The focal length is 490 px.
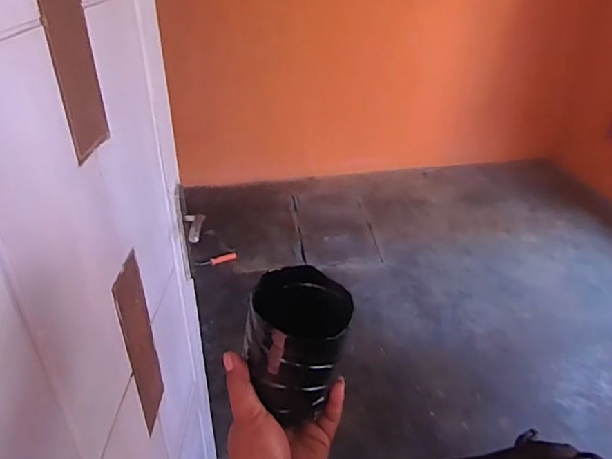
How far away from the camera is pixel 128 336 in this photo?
80.0cm

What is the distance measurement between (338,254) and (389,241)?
0.331m

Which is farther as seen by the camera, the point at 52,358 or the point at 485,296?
the point at 485,296

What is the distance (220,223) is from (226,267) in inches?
17.63

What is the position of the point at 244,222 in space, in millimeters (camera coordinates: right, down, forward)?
(-353, -37, 2819)

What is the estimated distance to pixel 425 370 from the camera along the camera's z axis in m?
1.883

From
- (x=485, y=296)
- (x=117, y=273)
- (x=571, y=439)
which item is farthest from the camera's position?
(x=485, y=296)

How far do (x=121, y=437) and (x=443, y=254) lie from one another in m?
2.049

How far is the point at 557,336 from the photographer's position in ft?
6.692

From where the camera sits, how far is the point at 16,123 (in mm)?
494

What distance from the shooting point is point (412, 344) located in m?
2.014

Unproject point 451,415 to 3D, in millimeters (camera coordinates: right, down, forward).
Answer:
(512, 653, 1734)

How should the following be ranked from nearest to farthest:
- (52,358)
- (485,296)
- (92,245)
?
(52,358)
(92,245)
(485,296)

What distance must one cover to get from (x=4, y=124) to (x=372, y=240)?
2.242 m

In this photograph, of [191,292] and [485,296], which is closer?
[191,292]

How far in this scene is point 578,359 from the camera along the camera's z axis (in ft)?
6.346

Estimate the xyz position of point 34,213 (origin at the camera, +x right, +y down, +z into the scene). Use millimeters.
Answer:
(-288, -16, 525)

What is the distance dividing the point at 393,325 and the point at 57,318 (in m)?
1.702

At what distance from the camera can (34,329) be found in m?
0.521

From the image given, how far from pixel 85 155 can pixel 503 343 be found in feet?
6.069

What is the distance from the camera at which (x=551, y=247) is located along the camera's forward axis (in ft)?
7.932

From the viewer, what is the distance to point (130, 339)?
81.2 centimetres

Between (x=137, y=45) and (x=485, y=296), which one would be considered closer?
(x=137, y=45)
